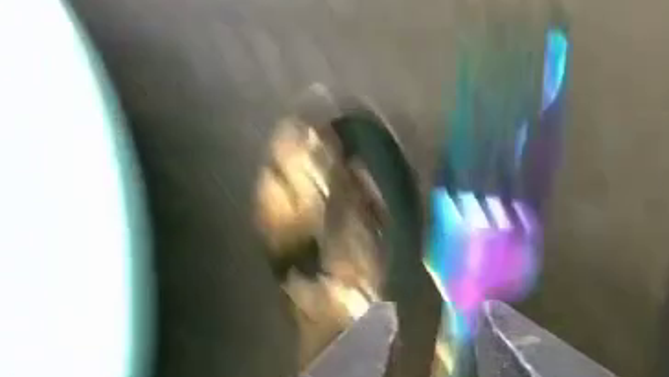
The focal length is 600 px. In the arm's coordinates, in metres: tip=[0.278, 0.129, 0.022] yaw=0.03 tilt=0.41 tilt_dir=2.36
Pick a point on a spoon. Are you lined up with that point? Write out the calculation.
Spoon: at (333, 217)
Where the gripper would land: (486, 298)
Gap right in the image ≈ -0.034 m
Gap up in the image ≈ 0.020 m
Image right, in the arm's axes = (cos(yaw), sin(yaw)) = (cos(0.03), sin(0.03)) = (1.000, 0.030)
Image up, in the arm's axes = (-sin(yaw), cos(yaw)) = (-0.030, 1.000)
Move = gap right · image right + gap up · image up = -0.034 · (1.000, 0.030) + 0.020 · (-0.030, 1.000) = (-0.035, 0.019) m
New position = tip + move = (0.278, 0.129) + (-0.035, 0.019) = (0.243, 0.148) m
Length of the move = √((-0.035)² + 0.019²) = 0.040 m
Lined up (within 0.02 m)? 0.040 ≥ 0.02, so no
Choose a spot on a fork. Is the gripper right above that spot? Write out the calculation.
Fork: at (493, 236)
Where the gripper would land: (486, 298)
Gap right in the image ≈ 0.003 m
Gap up in the image ≈ 0.016 m
Image right, in the arm's axes = (cos(yaw), sin(yaw)) = (cos(0.03), sin(0.03)) = (1.000, 0.030)
Image up, in the arm's axes = (-sin(yaw), cos(yaw)) = (-0.030, 1.000)
Move = gap right · image right + gap up · image up = 0.003 · (1.000, 0.030) + 0.016 · (-0.030, 1.000) = (0.003, 0.016) m
New position = tip + move = (0.278, 0.129) + (0.003, 0.016) = (0.281, 0.145) m
Length of the move = √(0.003² + 0.016²) = 0.016 m
Lined up (within 0.02 m)? 0.016 < 0.02, so yes
